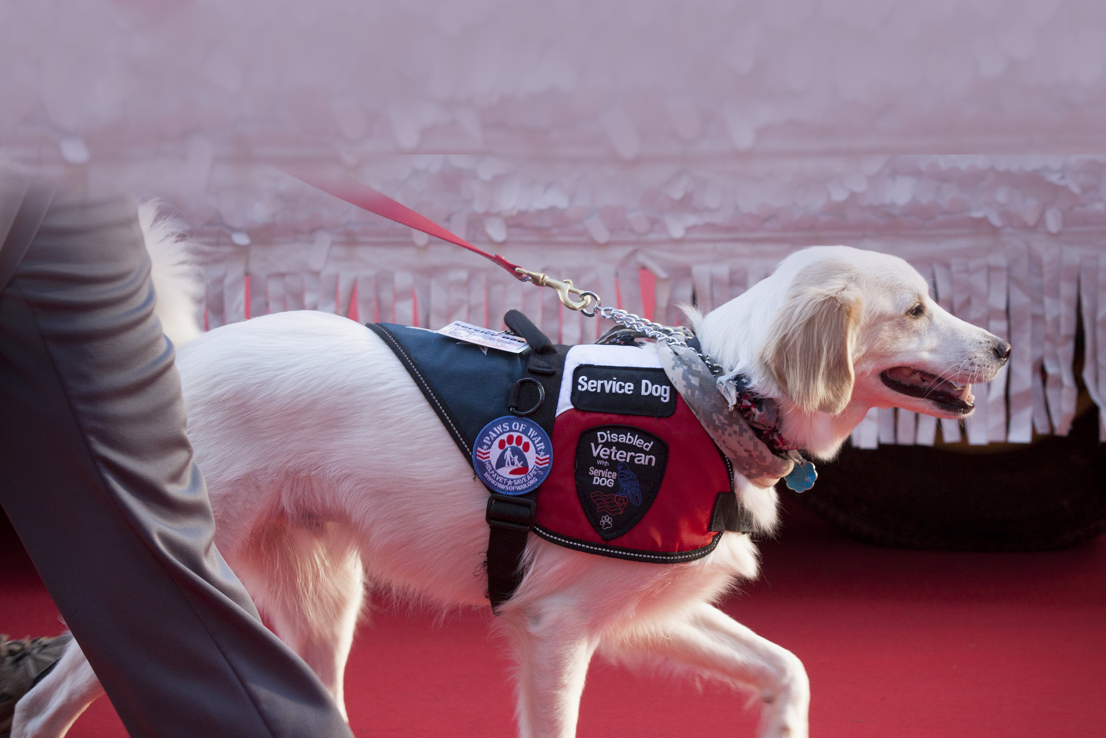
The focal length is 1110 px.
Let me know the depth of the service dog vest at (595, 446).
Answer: 96.6 centimeters.
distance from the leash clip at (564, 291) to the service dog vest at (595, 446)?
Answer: 18.1 centimeters.
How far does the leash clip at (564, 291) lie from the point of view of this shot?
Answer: 107.6 centimeters.
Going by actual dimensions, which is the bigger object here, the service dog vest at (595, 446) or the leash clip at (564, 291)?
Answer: The service dog vest.
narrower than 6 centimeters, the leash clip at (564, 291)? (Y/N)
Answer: Y.
